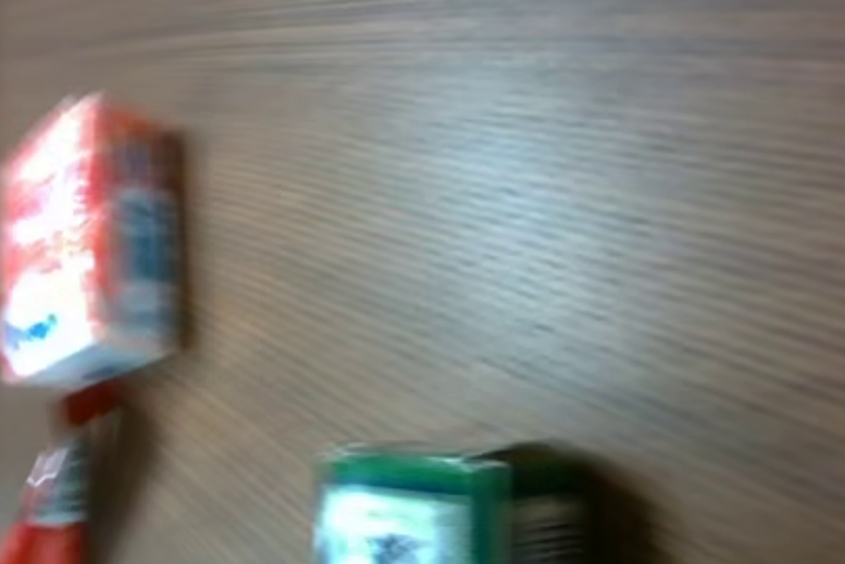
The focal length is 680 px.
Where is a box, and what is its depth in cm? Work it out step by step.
Position in the image: (87, 240)
Edges: (86, 383), (91, 95)
Span in the image = sqrt((91 - 86)^2 + (383 - 95)^2) = 288 px
Actual span: about 8.2 cm
Depth = focal length * actual span / span in the image = 680 * 8.2 / 288 = 19.4 cm
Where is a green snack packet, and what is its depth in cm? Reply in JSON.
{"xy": [412, 508], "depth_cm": 9.7}
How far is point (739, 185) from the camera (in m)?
0.095
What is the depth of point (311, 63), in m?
0.163
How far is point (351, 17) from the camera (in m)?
0.154
